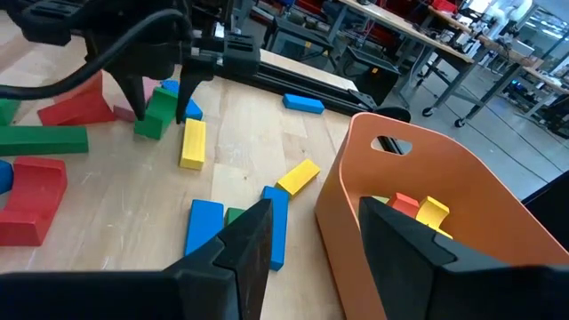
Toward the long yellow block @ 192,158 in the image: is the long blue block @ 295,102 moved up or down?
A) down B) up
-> A)
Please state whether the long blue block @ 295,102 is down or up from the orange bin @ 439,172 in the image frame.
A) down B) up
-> B)
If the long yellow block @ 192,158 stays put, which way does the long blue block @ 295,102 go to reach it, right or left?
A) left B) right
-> A)
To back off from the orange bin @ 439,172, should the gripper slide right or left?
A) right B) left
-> B)
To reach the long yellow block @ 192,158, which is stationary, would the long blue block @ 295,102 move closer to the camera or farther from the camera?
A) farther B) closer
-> B)
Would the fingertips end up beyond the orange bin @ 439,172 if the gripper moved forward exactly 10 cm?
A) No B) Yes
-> A)
